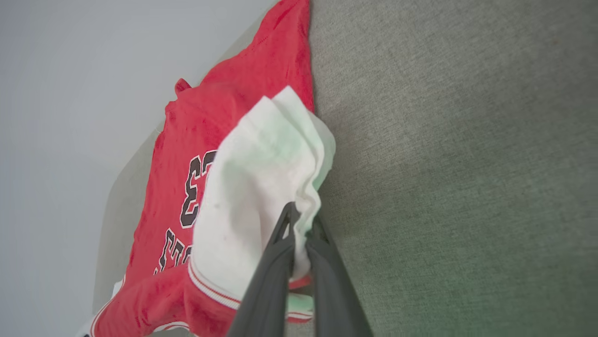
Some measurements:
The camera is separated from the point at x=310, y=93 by 21.3 cm.
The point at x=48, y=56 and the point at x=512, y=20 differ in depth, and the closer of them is the point at x=512, y=20.
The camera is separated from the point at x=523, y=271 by 10.6 cm.
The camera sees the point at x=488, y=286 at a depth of 11.3 cm.
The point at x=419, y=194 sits 14.3 cm from the camera.
